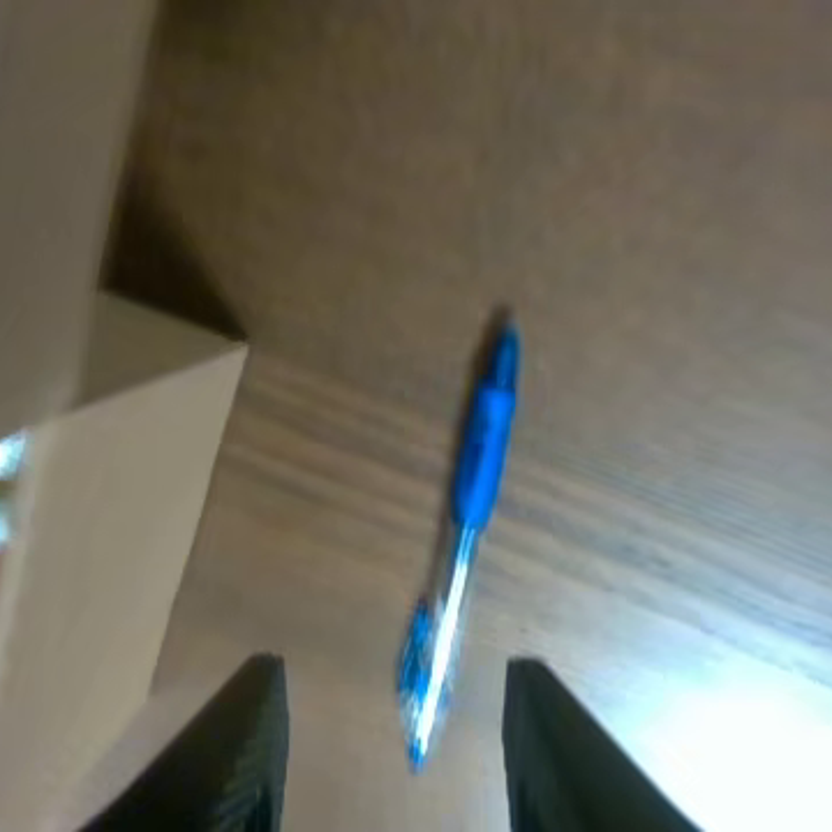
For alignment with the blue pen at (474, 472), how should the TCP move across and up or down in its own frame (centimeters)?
Right 2 cm / down 3 cm.

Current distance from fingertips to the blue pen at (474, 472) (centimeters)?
About 12 cm.

